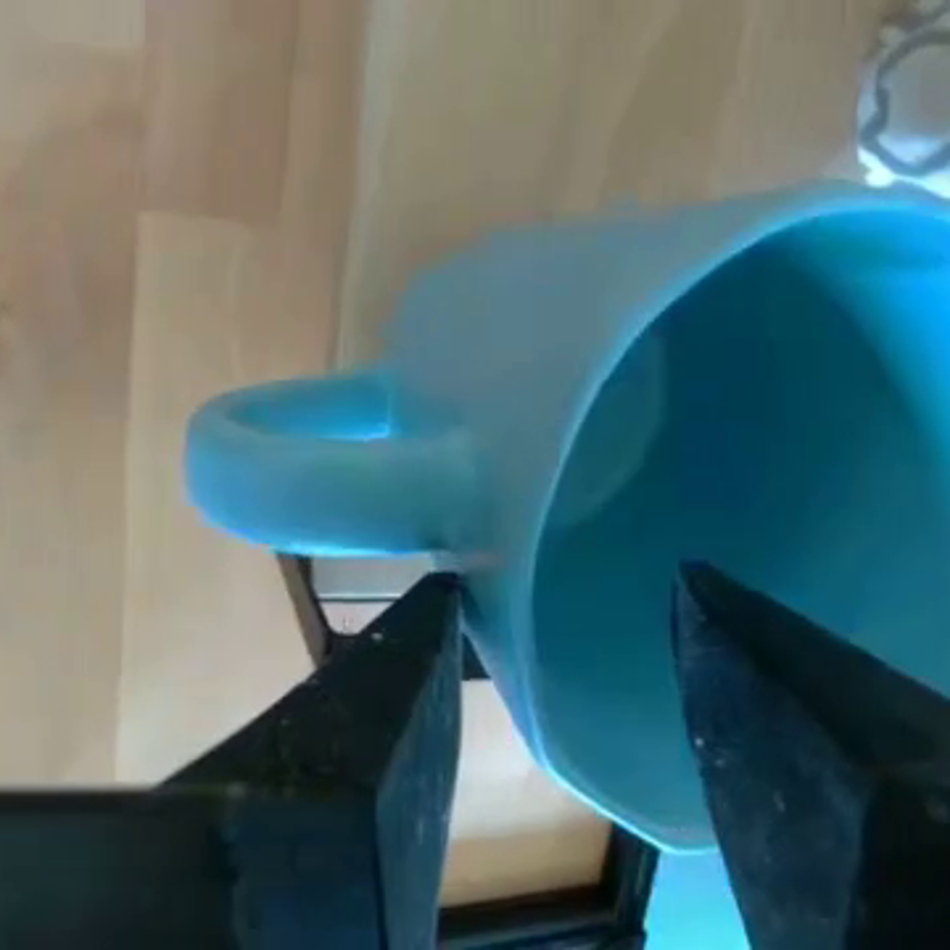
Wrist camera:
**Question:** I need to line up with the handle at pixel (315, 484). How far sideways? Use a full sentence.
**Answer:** The left/right gap between the gripper fingers and the handle at pixel (315, 484) measures 3.0 cm to the left.

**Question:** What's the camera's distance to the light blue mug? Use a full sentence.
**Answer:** The z-distance from the camera to the light blue mug is 15.2 cm.

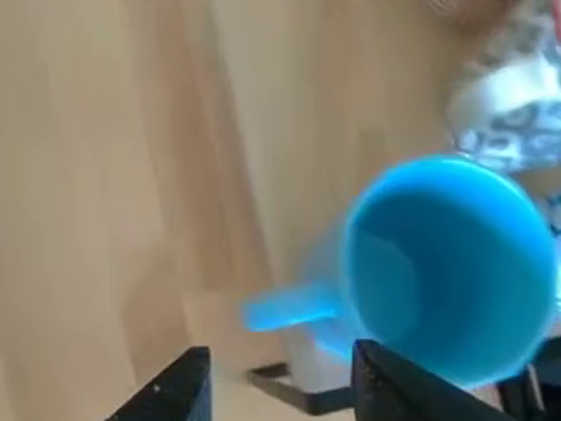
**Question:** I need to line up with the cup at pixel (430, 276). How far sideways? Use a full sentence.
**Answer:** The left/right gap between the gripper fingers and the cup at pixel (430, 276) measures 9.3 cm to the right.

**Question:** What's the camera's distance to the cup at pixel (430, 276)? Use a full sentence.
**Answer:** The z-distance from the camera to the cup at pixel (430, 276) is 27.7 cm.

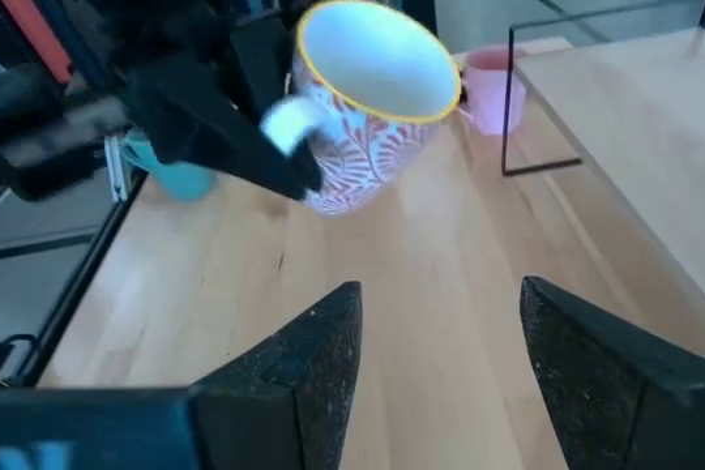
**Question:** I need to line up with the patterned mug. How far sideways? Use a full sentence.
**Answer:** The left/right gap between the gripper fingers and the patterned mug measures 2.8 cm to the left.

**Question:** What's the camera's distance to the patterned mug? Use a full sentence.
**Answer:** The z-distance from the camera to the patterned mug is 17.2 cm.

